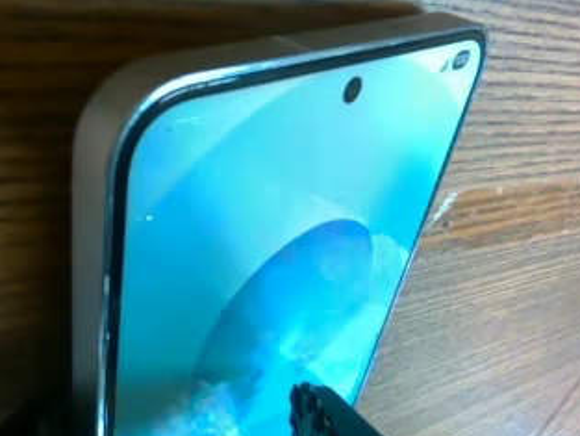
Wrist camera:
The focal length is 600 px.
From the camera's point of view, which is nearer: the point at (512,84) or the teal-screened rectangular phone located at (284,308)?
The teal-screened rectangular phone located at (284,308)
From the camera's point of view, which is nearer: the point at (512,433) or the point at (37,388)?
The point at (37,388)
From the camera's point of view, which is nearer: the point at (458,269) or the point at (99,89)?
The point at (99,89)
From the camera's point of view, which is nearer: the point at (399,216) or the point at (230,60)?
The point at (230,60)
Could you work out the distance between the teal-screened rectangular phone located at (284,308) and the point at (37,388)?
1.6 in
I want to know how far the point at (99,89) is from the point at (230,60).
0.6 in
